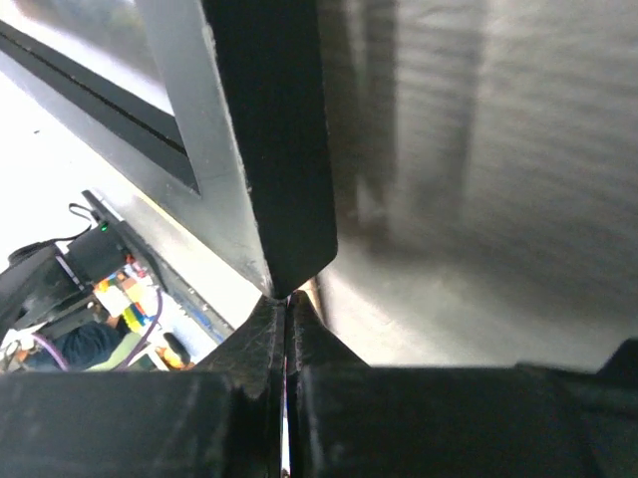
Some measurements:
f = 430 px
Comparing the spot at x=91, y=95 and the spot at x=467, y=136, the more distant object is the spot at x=91, y=95.
Comparing the spot at x=116, y=210 and the spot at x=390, y=175, the more distant object is the spot at x=116, y=210.
The range from the camera to the spot at x=207, y=101 is 8 cm.
Between the spot at x=207, y=101 and the spot at x=390, y=175, the distance is 5 cm.
From the viewpoint of this photo, the spot at x=476, y=167 is 8 cm away.
